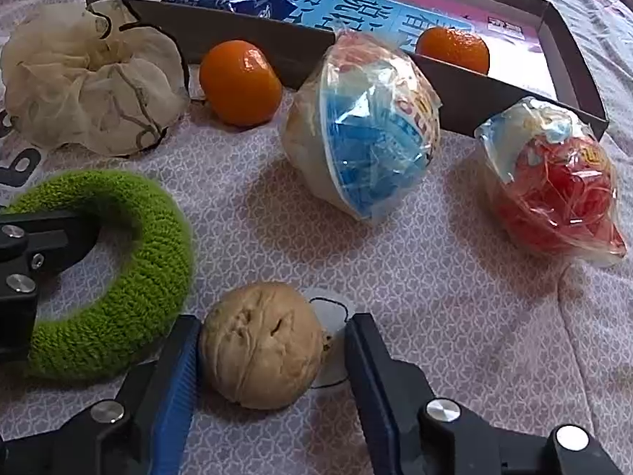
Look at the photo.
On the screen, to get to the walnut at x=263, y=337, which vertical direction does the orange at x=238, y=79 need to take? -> down
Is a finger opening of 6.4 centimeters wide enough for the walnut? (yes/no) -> yes
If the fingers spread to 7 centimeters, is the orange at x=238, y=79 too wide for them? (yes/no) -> no
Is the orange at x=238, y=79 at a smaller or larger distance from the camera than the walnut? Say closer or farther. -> farther
